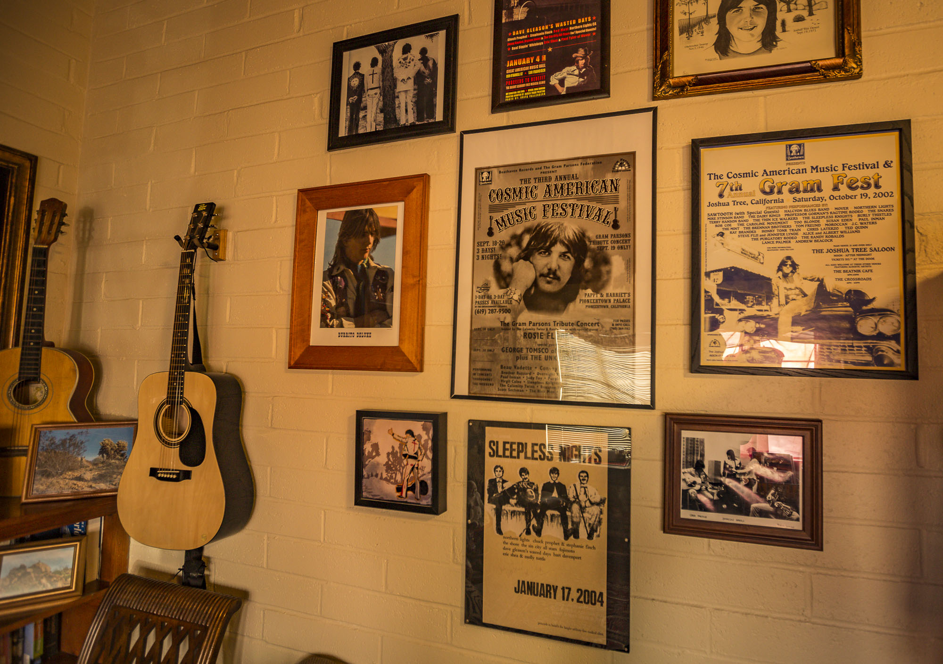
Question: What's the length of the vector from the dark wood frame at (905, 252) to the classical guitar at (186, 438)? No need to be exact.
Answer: Roughly 1.9 meters.

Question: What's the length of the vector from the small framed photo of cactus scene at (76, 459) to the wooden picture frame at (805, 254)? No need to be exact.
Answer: Roughly 2.2 meters.

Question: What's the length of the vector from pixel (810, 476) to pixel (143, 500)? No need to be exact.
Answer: Roughly 1.8 meters.

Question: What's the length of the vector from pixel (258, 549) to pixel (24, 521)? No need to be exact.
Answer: Roughly 0.6 meters.

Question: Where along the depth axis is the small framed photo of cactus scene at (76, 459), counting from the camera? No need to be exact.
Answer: About 1.9 meters.

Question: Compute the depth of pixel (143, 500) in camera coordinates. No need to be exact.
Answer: The camera is 1.8 meters from pixel (143, 500).

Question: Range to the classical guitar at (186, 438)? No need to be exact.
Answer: About 1.8 meters.

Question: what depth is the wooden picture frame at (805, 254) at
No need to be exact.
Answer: Somewhere near 1.4 meters.

